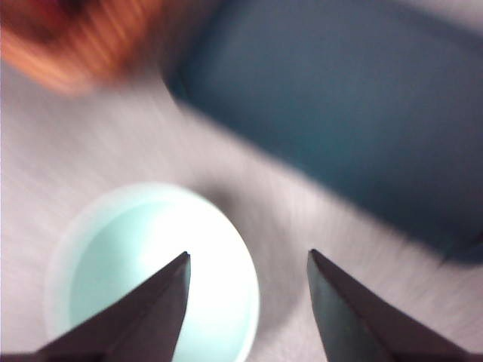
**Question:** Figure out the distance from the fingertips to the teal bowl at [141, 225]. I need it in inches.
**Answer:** 4.9 in

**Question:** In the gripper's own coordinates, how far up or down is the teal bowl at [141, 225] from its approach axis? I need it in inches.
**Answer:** down: 1.5 in

